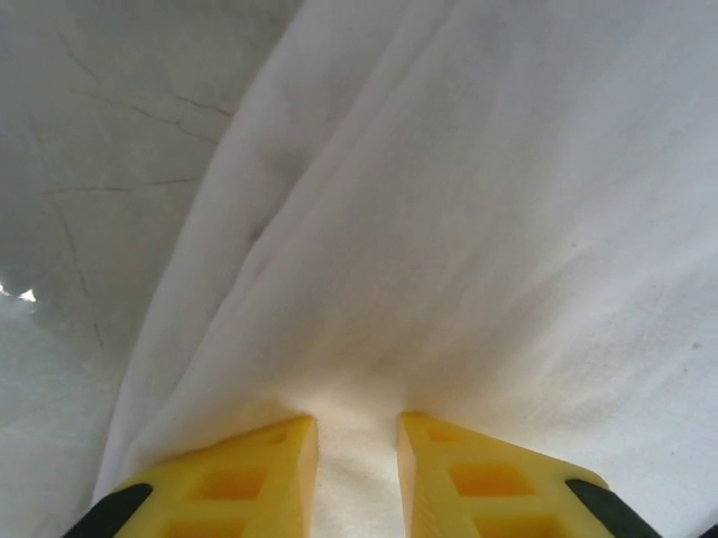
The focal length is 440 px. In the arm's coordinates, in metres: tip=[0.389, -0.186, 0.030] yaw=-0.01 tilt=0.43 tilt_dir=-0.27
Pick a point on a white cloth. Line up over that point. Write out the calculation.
White cloth: at (452, 219)
Spot straight below the gripper: (347, 420)
Error right in the picture ≈ 0.024 m
Error up in the picture ≈ 0.043 m
Picture right, in the arm's axes = (cos(yaw), sin(yaw)) = (cos(-0.01), sin(-0.01)) = (1.000, -0.010)
Picture up, in the arm's axes = (-sin(yaw), cos(yaw)) = (0.010, 1.000)
Move = error right · picture right + error up · picture up = 0.024 · (1.000, -0.010) + 0.043 · (0.010, 1.000) = (0.024, 0.043) m
New position = tip + move = (0.389, -0.186) + (0.024, 0.043) = (0.413, -0.143) m
Distance to move = √(0.024² + 0.043²) = 0.049 m
Lined up before moving (within 0.02 m)? 0.049 ≥ 0.02, so no
